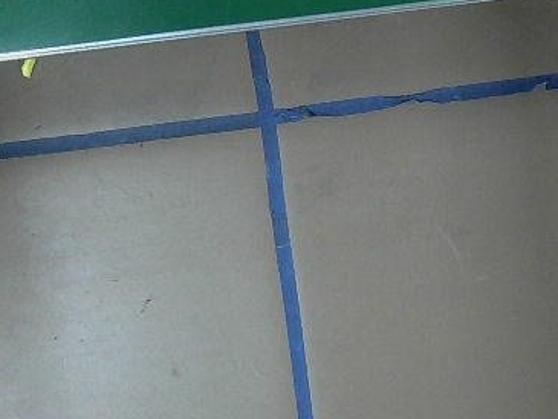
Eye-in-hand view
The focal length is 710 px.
> Is point column 132, row 138 more than 1 meter from where the picture was taken? Answer yes or no.
no
> Point column 291, row 308 or point column 156, row 23, farther from camera?
point column 291, row 308
> How far is point column 327, row 182 located from point column 291, row 308? Roughly is fine.
0.09 meters
> Give me the depth of point column 512, row 3. Roughly is fine.
0.44 meters
> I'm checking: point column 327, row 182 further than 0.9 meters from the camera? Answer yes or no.
no
